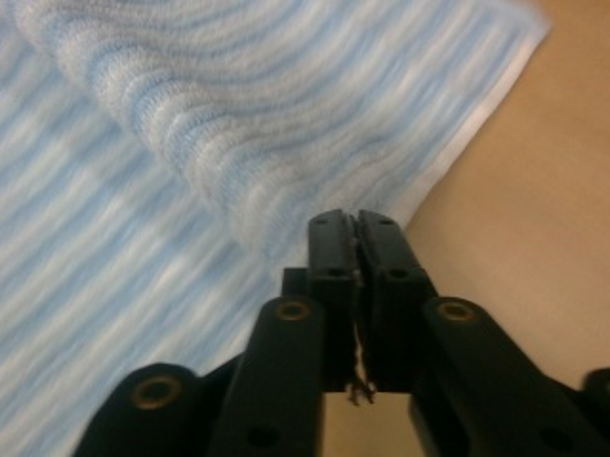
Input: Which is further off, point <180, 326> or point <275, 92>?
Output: Point <275, 92>.
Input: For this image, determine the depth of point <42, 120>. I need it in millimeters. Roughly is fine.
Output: I'd estimate 176 millimeters.
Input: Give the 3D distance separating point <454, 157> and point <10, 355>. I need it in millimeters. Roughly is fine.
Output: Roughly 188 millimeters.
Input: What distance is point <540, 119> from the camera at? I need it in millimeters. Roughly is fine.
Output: The camera is 177 millimeters from point <540, 119>.
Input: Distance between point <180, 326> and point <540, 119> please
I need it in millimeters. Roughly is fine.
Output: I'd say 171 millimeters.
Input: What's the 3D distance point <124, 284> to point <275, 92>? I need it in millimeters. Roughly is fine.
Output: It's about 99 millimeters.
